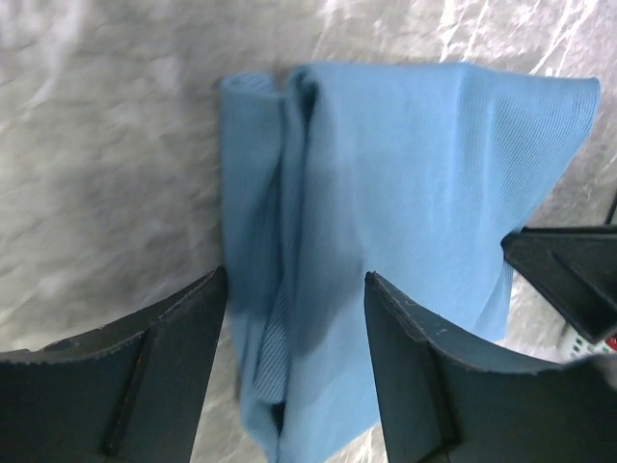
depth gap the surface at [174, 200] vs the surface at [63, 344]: 57 millimeters
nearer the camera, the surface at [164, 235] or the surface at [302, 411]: the surface at [164, 235]
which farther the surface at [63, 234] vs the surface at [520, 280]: the surface at [520, 280]
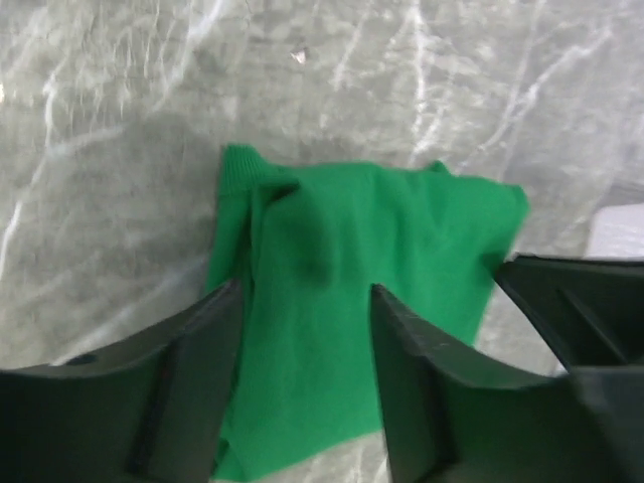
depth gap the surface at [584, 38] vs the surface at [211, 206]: 170 millimeters
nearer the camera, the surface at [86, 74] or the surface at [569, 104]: the surface at [86, 74]
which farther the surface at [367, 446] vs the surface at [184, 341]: the surface at [367, 446]
